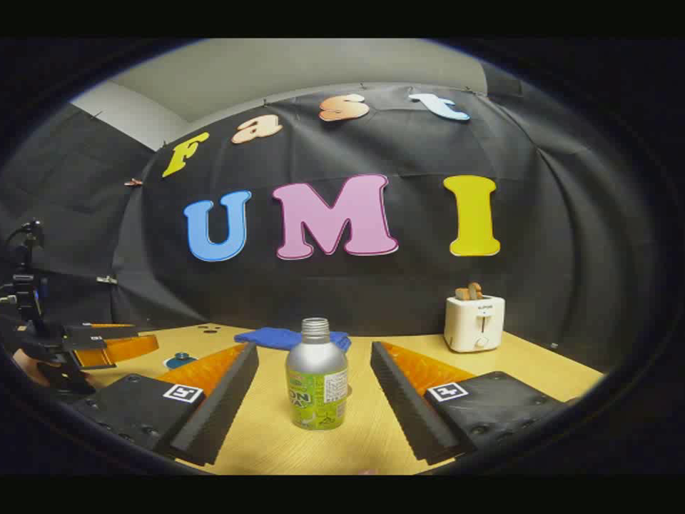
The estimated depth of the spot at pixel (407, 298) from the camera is 0.62 m.
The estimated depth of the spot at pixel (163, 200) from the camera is 0.58 m.
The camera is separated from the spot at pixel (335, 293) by 0.65 m.
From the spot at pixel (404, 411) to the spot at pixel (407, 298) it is 0.57 m.
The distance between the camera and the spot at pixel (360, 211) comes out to 0.63 m.
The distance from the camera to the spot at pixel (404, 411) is 0.07 m.
